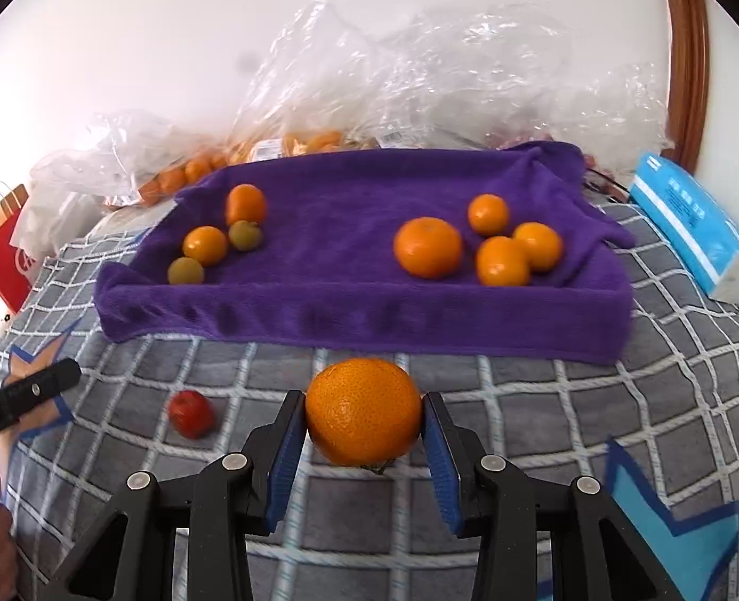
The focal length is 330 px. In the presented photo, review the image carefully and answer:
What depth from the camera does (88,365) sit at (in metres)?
0.170

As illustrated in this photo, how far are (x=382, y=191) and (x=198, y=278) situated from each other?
0.178m

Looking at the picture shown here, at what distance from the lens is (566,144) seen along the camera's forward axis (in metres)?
0.264

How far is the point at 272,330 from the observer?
0.169 metres

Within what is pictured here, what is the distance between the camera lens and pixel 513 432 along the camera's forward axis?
0.128m

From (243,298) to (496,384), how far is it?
0.440 feet

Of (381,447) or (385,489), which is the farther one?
(385,489)

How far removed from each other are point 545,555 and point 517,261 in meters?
0.148

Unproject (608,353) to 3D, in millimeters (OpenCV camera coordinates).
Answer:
(128, 26, 140)

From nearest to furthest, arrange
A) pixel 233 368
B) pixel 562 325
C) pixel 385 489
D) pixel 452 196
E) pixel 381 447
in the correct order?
1. pixel 381 447
2. pixel 385 489
3. pixel 562 325
4. pixel 233 368
5. pixel 452 196

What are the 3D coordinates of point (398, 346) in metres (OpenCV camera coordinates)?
(0.014, 0.023, 0.164)

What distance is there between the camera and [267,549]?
3.82 inches

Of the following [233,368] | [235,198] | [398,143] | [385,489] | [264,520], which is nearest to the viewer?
[264,520]

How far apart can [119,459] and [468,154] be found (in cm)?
35.9

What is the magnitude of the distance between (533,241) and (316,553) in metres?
0.199

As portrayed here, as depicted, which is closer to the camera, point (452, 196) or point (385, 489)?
point (385, 489)

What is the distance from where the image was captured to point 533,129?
283 mm

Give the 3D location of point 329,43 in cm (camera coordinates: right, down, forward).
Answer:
(-4.6, -30.7, 30.1)

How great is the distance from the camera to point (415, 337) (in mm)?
160

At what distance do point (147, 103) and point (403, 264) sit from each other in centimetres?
55.3

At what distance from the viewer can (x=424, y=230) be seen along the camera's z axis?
0.190 m

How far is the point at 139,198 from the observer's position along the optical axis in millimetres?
347
